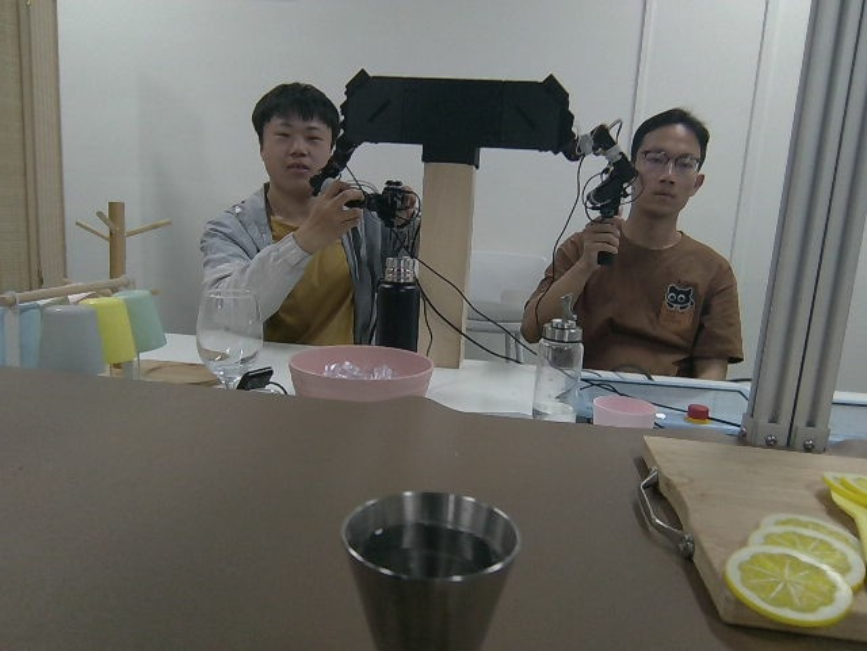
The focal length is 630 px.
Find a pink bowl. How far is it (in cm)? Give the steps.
Position in the image: (305, 376)
Opposite edges: (290, 372), (431, 372)
Size in the image = 431 − 290 = 141 px
True size ≈ 17.8 cm
Distance from the camera = focal length × true size / size in the image = 630 × 17.8 / 141 = 79.5 cm
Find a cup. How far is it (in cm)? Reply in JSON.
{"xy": [612, 410], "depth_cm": 74.8}
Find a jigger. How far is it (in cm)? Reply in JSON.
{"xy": [431, 555], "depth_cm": 18.7}
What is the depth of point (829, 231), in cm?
53.5
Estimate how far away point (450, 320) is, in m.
1.234
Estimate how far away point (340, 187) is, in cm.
118.9
